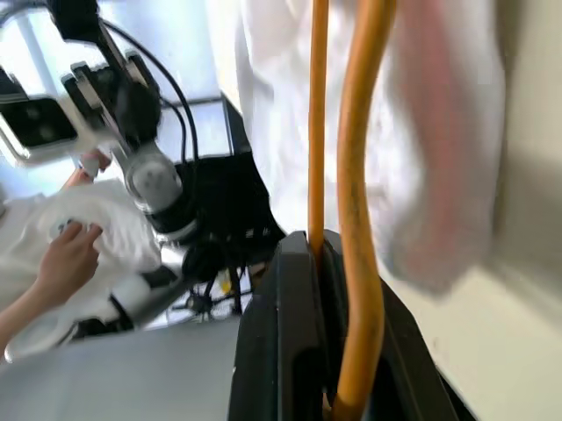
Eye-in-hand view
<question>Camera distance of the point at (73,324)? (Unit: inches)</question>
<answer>15.8</answer>
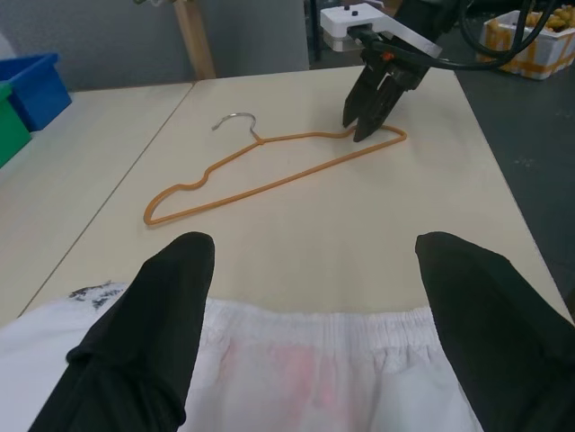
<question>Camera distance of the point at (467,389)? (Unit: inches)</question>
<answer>3.0</answer>
